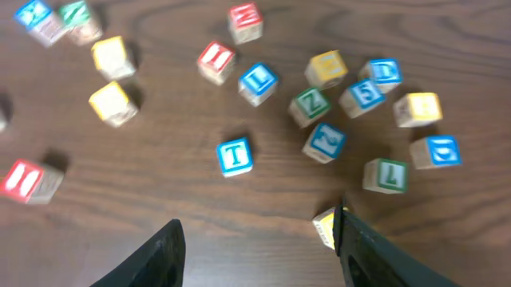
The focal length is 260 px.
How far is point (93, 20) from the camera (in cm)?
29.8
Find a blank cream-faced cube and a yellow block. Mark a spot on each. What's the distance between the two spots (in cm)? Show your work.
Blank cream-faced cube: pixel (116, 110), depth ~ 26.5 cm
Yellow block: pixel (327, 62), depth ~ 28.4 cm
Gap across the image ~ 23.0 cm
Depth gap = 28.4 - 26.5 = 1.9 cm
Total distance = sqrt(gap across the image**2 + depth gap**2) = sqrt(23.0**2 + 1.9**2) = 23.1 cm
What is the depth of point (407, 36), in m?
0.332
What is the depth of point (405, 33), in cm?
33.4
